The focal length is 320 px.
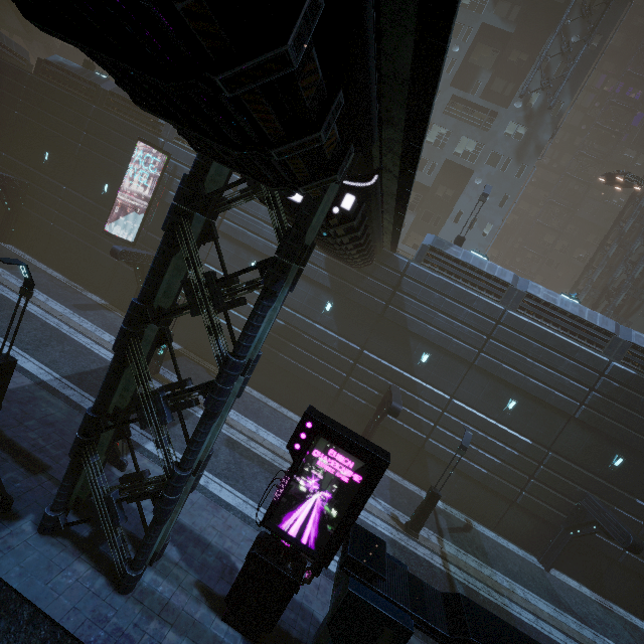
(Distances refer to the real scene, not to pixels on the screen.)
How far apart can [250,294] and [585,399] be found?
20496mm

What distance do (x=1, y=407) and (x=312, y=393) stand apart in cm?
1447

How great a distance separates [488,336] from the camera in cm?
1884

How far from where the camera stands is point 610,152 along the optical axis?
160 ft

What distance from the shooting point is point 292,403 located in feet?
69.6

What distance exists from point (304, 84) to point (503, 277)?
18837 millimetres

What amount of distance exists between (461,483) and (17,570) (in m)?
20.0

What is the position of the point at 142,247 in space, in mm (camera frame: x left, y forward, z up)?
(12420, 22266, 5184)

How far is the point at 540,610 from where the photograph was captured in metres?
14.8

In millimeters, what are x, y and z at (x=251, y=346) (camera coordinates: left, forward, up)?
(1568, 7117, -545)

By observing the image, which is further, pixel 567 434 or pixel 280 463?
pixel 567 434

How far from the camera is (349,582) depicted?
23.5 ft

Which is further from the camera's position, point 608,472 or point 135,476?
point 608,472

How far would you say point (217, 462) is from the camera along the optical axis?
13656 mm

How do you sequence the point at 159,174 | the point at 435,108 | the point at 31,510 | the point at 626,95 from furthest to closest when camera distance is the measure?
the point at 626,95, the point at 435,108, the point at 159,174, the point at 31,510

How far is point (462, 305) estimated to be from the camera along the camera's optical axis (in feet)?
61.7

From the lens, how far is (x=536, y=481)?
18594mm

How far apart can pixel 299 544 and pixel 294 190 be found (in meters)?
8.12

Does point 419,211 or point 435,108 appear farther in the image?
point 419,211

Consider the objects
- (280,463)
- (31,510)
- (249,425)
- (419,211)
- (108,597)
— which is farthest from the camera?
(419,211)

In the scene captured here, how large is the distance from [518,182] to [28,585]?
39.1m

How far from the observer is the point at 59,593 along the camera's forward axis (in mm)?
7375

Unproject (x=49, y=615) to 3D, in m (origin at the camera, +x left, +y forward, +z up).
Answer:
(5.88, 6.96, -6.34)
